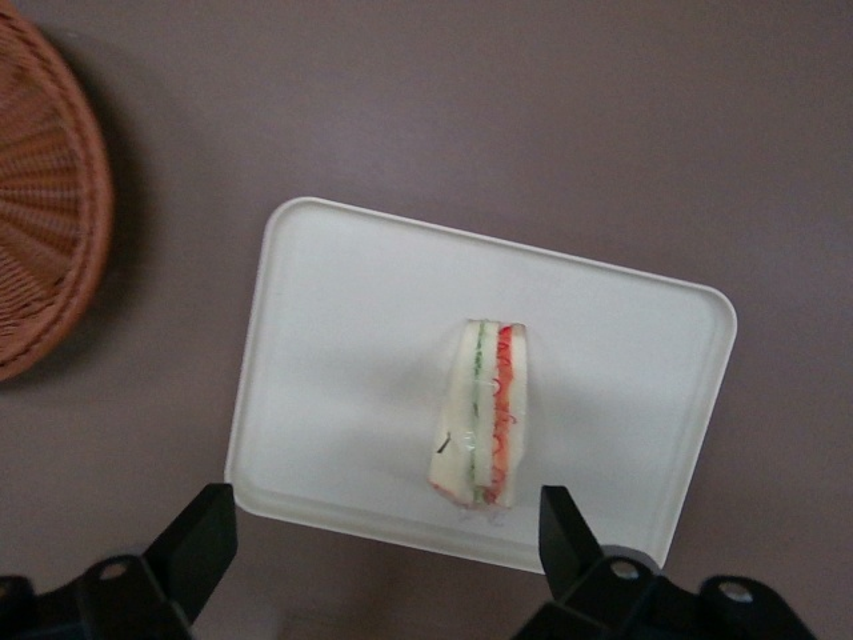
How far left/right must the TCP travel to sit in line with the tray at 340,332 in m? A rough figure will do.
left 0.06
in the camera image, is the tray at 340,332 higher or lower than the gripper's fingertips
higher
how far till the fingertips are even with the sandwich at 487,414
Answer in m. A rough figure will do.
0.23
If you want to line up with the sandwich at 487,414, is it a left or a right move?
right
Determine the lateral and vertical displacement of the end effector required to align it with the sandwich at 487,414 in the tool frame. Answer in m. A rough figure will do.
right 0.06; down 0.05
